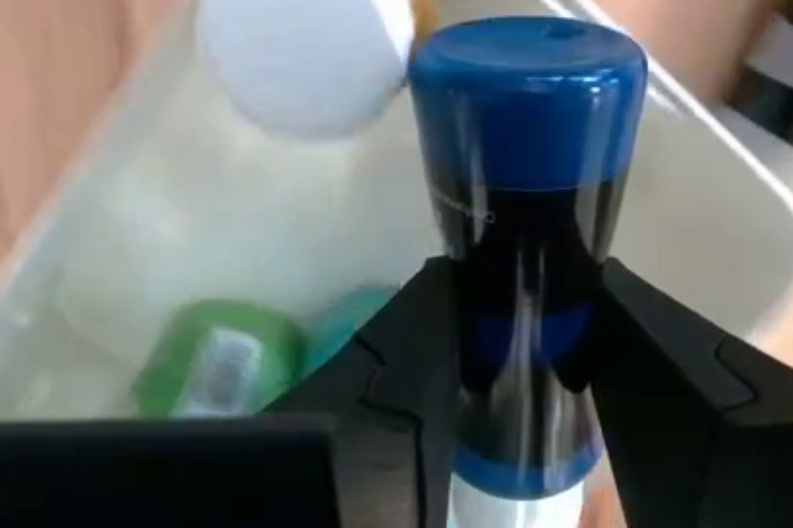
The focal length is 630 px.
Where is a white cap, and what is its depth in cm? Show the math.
Location: (304, 24)
Edge pixels: (196, 30), (414, 30)
Apparent size = 414 − 196 = 218 px
True size ≈ 2.9 cm
Distance from the camera = focal length × true size ÷ apparent size = 630 × 2.9 ÷ 218 = 8.4 cm
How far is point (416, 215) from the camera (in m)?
0.204
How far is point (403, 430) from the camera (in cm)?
5.6
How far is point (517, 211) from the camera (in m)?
0.083
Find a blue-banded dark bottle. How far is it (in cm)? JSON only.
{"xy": [527, 82], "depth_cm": 7.5}
